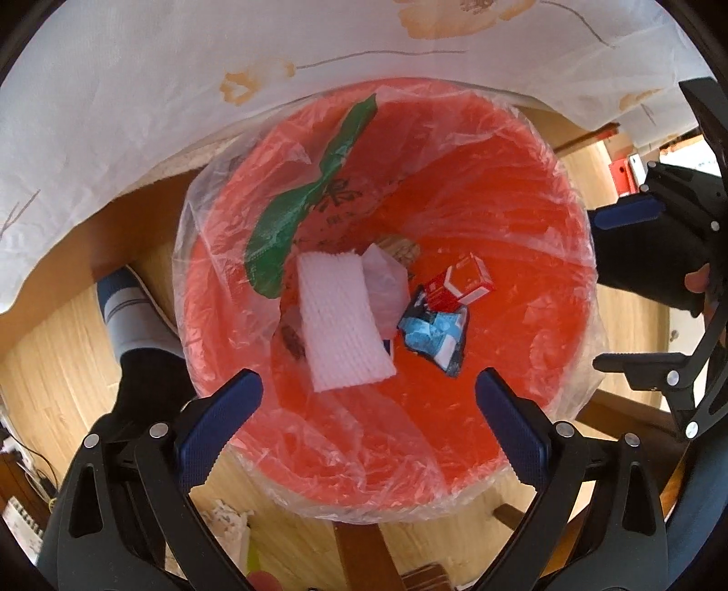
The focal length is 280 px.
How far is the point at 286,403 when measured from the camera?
18.5 cm

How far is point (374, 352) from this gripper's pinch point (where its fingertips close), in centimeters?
12.3

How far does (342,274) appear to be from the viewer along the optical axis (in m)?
0.274

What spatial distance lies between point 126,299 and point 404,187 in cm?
39.9

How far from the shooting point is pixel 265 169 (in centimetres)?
11.9

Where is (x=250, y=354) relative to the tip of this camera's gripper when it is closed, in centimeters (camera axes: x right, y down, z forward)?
(-6.2, -0.2, 1.7)

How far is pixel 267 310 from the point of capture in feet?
0.458

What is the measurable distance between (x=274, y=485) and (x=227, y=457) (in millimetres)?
353

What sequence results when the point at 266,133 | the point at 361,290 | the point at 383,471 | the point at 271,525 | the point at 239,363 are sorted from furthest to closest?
1. the point at 271,525
2. the point at 361,290
3. the point at 383,471
4. the point at 239,363
5. the point at 266,133

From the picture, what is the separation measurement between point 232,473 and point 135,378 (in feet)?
0.877

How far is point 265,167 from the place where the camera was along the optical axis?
11.8 centimetres

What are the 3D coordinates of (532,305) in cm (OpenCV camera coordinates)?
(16.6, 0.8, 23.6)

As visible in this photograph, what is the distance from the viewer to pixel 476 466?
7.30 inches

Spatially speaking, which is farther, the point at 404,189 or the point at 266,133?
the point at 404,189

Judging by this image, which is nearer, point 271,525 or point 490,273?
point 490,273

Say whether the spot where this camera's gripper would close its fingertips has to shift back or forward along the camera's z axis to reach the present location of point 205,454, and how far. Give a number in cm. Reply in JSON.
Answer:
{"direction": "back", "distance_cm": 6.2}

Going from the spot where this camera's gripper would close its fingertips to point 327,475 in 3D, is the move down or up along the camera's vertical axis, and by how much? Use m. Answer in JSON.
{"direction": "down", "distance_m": 0.088}

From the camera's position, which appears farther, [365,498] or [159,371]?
[159,371]

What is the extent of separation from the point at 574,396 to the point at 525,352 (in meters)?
0.064

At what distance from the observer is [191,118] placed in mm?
89

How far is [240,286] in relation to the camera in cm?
12.1

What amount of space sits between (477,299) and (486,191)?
0.405 feet

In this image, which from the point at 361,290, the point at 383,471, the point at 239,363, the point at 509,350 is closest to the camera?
the point at 239,363

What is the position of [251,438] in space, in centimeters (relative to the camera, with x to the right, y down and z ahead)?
(-6.4, 8.3, 14.0)

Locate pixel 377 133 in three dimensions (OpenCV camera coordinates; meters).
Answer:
(0.010, -0.102, 0.155)

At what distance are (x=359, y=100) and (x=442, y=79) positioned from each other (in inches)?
2.30

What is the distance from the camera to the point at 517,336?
234mm
